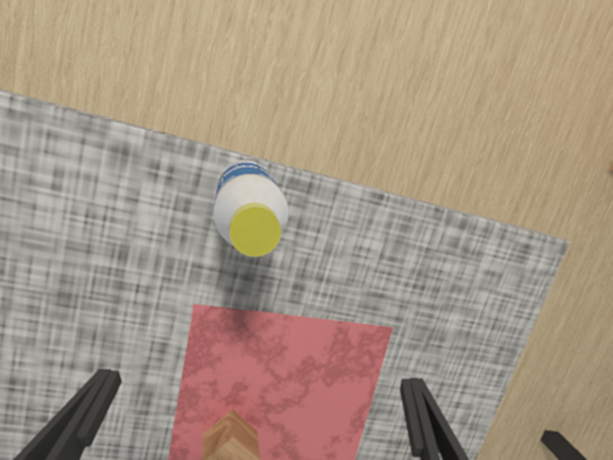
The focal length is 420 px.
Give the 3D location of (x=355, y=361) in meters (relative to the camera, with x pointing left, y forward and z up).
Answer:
(-0.053, 0.453, -0.142)

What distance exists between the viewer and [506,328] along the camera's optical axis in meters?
0.478

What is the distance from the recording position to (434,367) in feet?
1.557

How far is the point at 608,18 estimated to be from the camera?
136.9 cm

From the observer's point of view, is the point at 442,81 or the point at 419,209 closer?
the point at 419,209

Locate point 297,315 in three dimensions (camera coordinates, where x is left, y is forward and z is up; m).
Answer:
(0.009, 0.426, -0.087)

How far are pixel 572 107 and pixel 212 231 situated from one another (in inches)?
59.11

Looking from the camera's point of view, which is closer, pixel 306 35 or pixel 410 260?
pixel 410 260

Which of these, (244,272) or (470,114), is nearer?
(244,272)

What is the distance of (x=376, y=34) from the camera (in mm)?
1254

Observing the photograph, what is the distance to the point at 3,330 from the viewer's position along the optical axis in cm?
37.8

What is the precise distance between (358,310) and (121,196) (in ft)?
0.833

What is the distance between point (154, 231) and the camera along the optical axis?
0.378 metres

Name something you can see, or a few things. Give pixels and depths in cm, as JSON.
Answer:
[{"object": "bottle", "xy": [252, 216], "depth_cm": 24.1}, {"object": "cube", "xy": [231, 440], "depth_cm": 40.4}]

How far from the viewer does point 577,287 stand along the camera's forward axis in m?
1.642

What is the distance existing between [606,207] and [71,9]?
186.8 centimetres

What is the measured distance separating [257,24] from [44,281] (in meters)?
1.034

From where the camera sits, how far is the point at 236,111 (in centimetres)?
124.2
